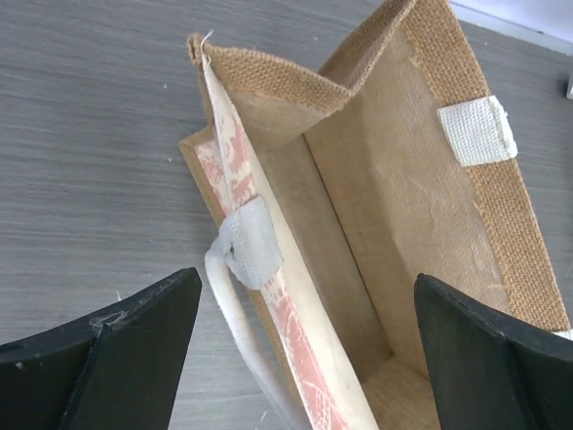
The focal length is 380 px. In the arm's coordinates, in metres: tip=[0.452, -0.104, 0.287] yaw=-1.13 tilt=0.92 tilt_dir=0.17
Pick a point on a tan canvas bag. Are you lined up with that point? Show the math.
Tan canvas bag: at (358, 175)
Spot straight below the gripper: (277, 268)
Error right in the picture ≈ 0.104 m
Error up in the picture ≈ 0.069 m
Picture right, in the arm's axes = (cos(yaw), sin(yaw)) = (cos(-1.13), sin(-1.13)) = (0.427, -0.904)
Picture up, in the arm's axes = (-sin(yaw), cos(yaw)) = (0.904, 0.427)
Move = error right * picture right + error up * picture up = 0.104 * (0.427, -0.904) + 0.069 * (0.904, 0.427) = (0.107, -0.065) m
Target = tip + move = (0.452, -0.104) + (0.107, -0.065) = (0.559, -0.169) m
Length of the move = sqrt(0.107^2 + (-0.065)^2) = 0.125 m
Lined up (within 0.02 m)? 0.125 >= 0.02, so no
